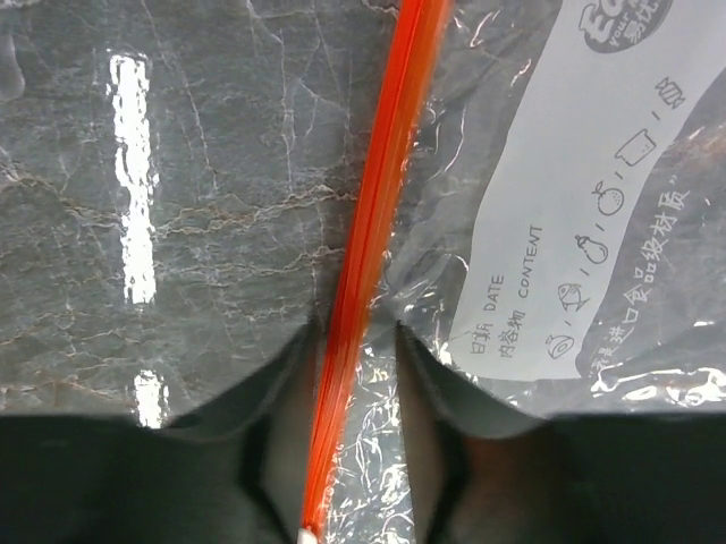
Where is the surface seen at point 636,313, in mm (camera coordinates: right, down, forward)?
(102, 15, 162)

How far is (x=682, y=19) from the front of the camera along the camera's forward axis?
0.119 metres

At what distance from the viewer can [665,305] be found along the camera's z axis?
162 mm

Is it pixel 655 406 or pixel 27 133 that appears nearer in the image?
pixel 27 133

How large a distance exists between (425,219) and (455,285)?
0.026 m

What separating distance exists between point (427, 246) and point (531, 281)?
0.040m

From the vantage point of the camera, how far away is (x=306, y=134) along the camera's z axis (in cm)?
12.3

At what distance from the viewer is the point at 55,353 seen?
0.480 ft

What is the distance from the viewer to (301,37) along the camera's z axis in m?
0.112

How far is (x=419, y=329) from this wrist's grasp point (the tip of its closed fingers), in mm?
23

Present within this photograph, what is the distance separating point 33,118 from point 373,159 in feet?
0.296

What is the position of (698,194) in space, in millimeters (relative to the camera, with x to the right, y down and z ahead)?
(110, -26, 143)

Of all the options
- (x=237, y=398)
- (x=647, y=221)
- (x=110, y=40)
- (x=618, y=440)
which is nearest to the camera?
(x=618, y=440)

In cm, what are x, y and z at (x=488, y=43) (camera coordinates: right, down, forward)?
(3.4, -6.1, 11.7)

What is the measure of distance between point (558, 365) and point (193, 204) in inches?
5.62

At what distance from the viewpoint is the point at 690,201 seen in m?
0.144

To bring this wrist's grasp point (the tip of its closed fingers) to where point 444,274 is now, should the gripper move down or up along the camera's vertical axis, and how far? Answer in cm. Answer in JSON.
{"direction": "up", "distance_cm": 2.0}

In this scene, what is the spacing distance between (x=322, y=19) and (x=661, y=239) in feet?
0.425

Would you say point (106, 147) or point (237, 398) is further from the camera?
point (106, 147)

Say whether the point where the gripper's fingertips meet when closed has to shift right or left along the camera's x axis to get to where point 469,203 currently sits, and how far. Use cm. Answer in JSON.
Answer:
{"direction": "right", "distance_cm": 3.5}

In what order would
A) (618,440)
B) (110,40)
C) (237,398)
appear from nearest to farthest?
1. (618,440)
2. (237,398)
3. (110,40)

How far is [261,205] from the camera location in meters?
0.131

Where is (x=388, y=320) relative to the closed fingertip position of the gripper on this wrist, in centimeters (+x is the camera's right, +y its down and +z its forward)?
(1.1, -0.5, 0.3)

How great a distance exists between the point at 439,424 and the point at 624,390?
0.147 meters

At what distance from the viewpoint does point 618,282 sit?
0.510 feet

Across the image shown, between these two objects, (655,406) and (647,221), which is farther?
(655,406)

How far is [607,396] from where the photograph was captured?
180 millimetres
